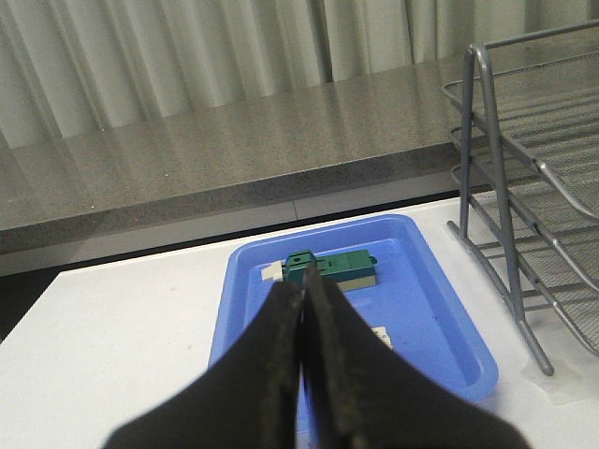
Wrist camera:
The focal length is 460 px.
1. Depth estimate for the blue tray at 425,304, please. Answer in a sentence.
The blue tray at 425,304 is at a depth of 51.1 cm.
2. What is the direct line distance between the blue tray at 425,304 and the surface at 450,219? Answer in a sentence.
Taking depth into account, the blue tray at 425,304 and the surface at 450,219 are 19.7 cm apart.
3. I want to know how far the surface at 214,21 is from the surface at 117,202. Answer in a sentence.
The distance of the surface at 214,21 from the surface at 117,202 is about 64.5 cm.
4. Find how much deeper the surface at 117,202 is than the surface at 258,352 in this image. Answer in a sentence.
From the camera, the surface at 117,202 is more distant than the surface at 258,352 by 67.3 cm.
